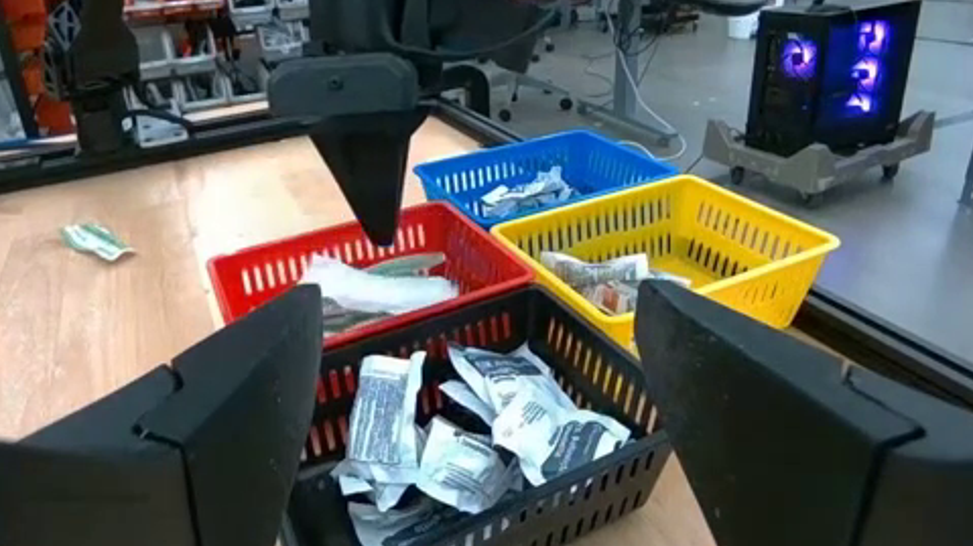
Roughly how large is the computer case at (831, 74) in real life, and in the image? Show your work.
True size ≈ 44.7 cm
Endpoints: (823, 142), (840, 7)
Size in pixels = sqrt((840 - 823)^2 + (142 - 7)^2) = 136 px
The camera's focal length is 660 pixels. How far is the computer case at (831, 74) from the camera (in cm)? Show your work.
Distance from the camera = focal length * true size / size in pixels = 660 * 44.7 / 136 = 216.9 cm
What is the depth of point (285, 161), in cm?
69.0
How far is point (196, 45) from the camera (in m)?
2.31
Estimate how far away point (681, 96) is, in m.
3.33
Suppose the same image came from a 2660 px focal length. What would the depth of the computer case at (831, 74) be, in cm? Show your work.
Distance from the camera = focal length * true size / size in pixels = 2660 * 44.7 / 136 = 874.3 cm
